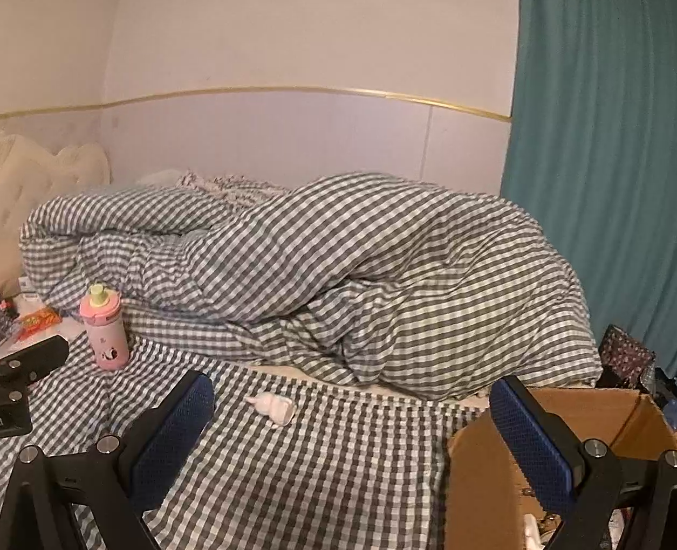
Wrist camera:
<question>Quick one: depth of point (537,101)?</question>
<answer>42.5 in</answer>
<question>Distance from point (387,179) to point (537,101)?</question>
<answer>41.8 in</answer>
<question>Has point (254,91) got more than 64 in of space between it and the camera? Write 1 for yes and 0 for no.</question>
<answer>0</answer>
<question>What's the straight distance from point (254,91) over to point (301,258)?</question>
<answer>43.0 in</answer>
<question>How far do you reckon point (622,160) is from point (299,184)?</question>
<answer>60.5 in</answer>
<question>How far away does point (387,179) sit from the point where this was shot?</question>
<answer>22.5 in</answer>
